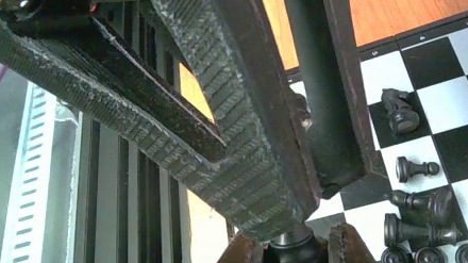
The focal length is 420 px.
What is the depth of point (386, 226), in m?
0.23
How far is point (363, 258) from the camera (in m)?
0.07
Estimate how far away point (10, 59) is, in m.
0.08
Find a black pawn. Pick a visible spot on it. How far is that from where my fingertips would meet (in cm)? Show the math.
Where the fingertips would meet: pixel (293, 249), depth ≈ 9.5 cm
Black pawn: pixel (407, 168), depth ≈ 23.8 cm
Forward = object depth - fingertip depth = 23.8 - 9.5 = 14.3 cm
Right of the fingertips ≈ 6.7 cm
Down from the fingertips ≈ 0.5 cm
Distance = √(forward² + right² + down²) = √(14.3² + 6.7² + 0.5²) = 15.8 cm
